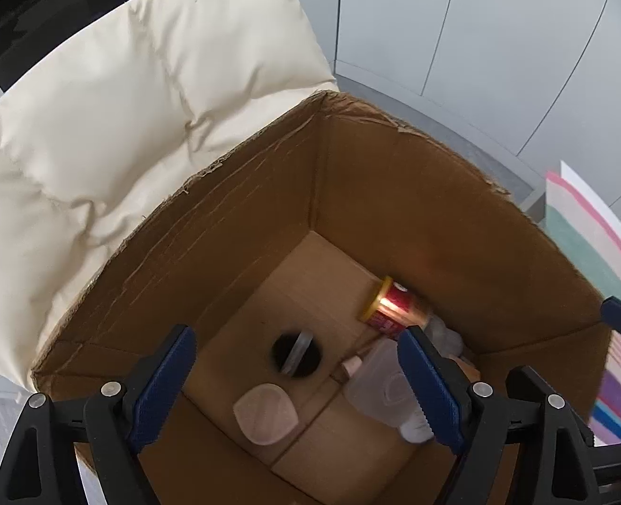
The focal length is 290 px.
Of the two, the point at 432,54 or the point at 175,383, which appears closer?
the point at 175,383

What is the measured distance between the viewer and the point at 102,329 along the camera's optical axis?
0.460 ft

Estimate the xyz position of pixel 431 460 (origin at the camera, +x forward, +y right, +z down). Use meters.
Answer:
(0.234, 0.134, 0.222)

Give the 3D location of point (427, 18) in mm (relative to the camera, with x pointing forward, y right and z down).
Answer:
(711, 424, -815)

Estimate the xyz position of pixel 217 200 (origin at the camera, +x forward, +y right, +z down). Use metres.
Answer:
(0.179, -0.060, -0.033)

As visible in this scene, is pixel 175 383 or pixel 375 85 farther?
pixel 375 85

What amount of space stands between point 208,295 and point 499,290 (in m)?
0.269

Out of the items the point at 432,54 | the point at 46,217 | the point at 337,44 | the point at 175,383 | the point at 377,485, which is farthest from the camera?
the point at 337,44

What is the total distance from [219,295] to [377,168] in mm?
190

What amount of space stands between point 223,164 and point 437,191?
0.151m

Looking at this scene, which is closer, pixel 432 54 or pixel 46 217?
pixel 46 217

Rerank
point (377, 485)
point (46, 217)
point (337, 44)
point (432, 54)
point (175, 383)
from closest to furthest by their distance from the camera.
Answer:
point (175, 383) → point (46, 217) → point (377, 485) → point (432, 54) → point (337, 44)

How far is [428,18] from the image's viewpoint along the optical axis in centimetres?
70.9

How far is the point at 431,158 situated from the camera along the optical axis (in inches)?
7.07

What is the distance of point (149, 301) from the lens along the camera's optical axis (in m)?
0.176

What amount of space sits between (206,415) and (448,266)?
301mm

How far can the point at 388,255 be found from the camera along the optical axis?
1.005 ft

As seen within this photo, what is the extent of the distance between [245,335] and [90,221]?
8.25 inches

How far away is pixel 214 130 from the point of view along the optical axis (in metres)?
0.289

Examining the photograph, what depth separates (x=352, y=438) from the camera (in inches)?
10.86

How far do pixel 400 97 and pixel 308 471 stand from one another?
4.221 ft

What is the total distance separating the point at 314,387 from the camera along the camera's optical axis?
0.983 ft

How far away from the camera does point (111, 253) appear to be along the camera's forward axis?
0.247 metres
